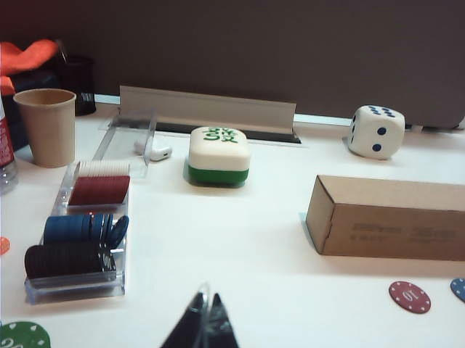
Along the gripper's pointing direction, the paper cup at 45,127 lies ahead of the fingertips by 34 centimeters.
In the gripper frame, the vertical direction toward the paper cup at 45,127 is down.
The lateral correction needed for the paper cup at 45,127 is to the left.
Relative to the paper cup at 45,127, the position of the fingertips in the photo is lower.
